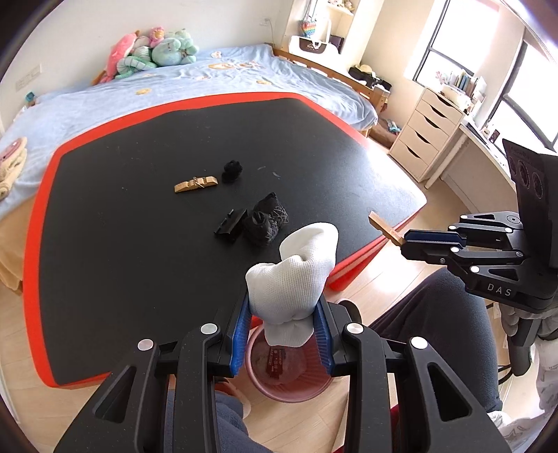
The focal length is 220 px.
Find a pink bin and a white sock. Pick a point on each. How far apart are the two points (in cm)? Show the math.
Pink bin: pixel (289, 383), depth: about 50.2 cm
White sock: pixel (293, 279), depth: about 8.9 cm
Difference across the image: about 39.9 cm
Depth difference = 50.2 - 8.9 = 41.3 cm
Total distance = sqrt(difference across the image^2 + depth difference^2) = sqrt(39.9^2 + 41.3^2) = 57.4 cm
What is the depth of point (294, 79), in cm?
91.1
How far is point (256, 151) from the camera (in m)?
0.34
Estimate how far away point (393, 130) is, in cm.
168.1
